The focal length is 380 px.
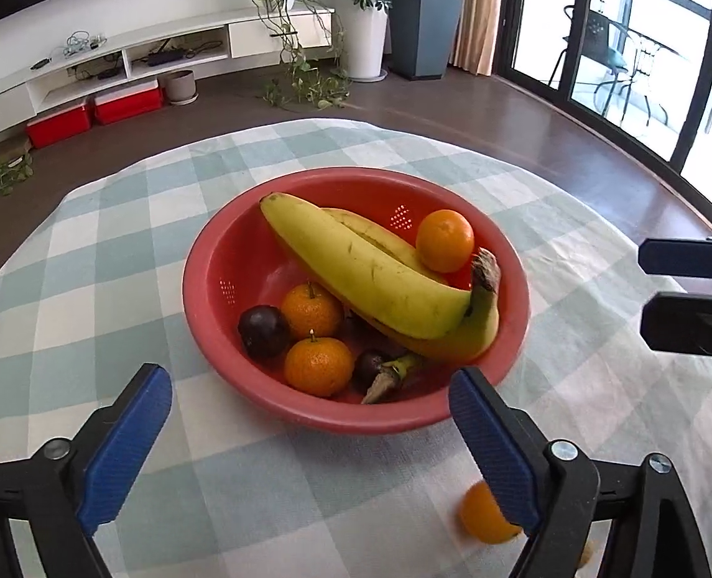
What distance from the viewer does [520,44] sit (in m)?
2.244

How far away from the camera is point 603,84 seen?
1884 mm

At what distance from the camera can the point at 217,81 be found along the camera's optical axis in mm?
1919

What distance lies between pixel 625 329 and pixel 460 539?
224mm

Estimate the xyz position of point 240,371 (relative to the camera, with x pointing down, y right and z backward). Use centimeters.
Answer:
(3.9, -5.2, -16.8)

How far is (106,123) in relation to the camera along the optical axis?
5.125 feet

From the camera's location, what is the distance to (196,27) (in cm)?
139.8

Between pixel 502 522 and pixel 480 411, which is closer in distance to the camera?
pixel 480 411

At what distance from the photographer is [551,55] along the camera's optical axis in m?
2.087

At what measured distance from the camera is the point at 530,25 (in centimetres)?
209.0

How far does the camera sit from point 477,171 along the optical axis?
411 mm

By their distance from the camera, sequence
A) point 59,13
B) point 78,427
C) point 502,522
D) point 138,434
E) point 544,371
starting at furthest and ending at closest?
1. point 59,13
2. point 544,371
3. point 78,427
4. point 502,522
5. point 138,434

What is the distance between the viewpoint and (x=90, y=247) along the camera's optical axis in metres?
0.294

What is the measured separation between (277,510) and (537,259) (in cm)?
28.6

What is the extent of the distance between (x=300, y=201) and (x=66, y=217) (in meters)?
0.281

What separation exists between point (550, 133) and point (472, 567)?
2.185 metres

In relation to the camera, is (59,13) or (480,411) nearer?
(480,411)

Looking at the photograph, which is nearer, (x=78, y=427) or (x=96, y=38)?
(x=78, y=427)

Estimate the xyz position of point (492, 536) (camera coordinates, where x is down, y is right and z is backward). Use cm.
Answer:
(12.2, 7.1, -15.3)

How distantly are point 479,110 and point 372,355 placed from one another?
2059 millimetres

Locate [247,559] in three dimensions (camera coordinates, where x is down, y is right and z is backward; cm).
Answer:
(14.0, -5.0, -15.5)

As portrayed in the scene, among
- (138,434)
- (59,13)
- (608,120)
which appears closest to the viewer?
(138,434)

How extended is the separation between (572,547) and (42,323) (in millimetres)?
341
